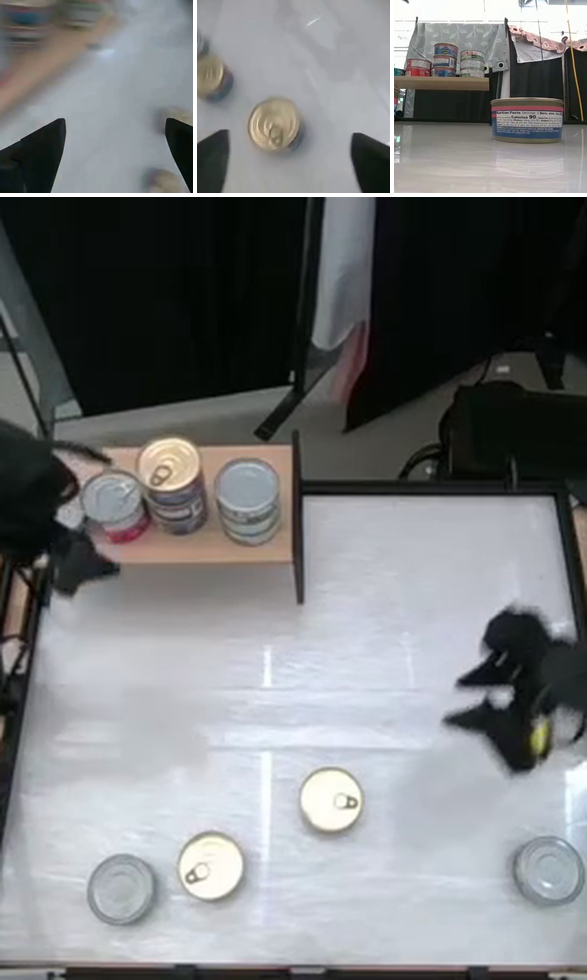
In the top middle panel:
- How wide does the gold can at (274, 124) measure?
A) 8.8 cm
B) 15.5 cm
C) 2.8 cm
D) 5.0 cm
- A) 8.8 cm
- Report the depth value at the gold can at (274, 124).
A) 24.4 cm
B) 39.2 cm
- B) 39.2 cm
